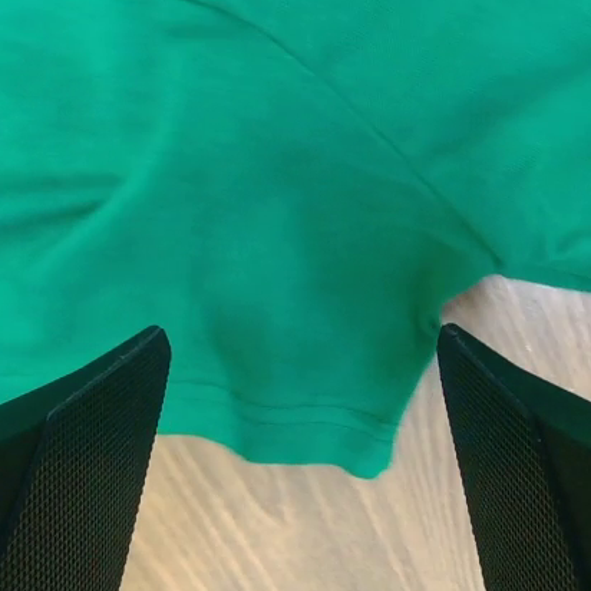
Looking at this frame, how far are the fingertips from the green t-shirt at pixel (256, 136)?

It measures 2 in.

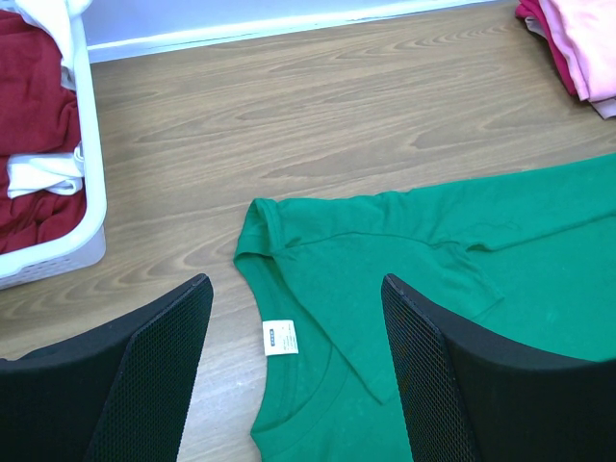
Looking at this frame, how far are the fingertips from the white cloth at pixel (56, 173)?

It measures 13 in.

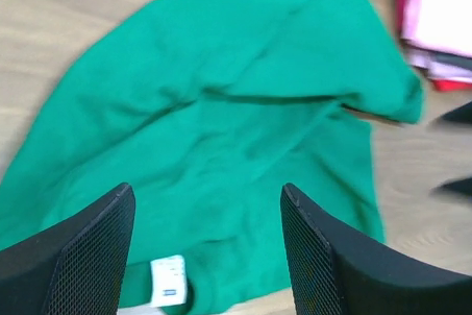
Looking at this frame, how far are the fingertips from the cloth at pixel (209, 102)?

It measures 9 in.

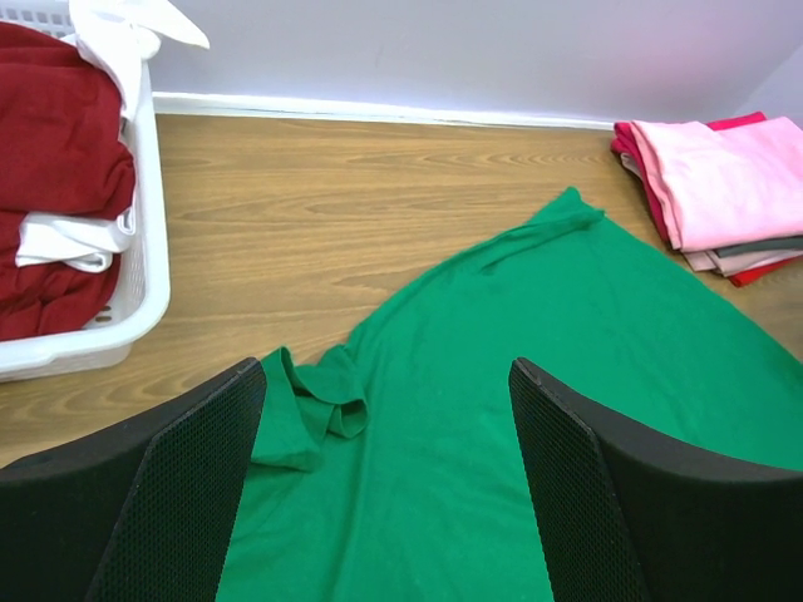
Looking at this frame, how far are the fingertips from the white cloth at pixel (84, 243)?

It measures 12 in.

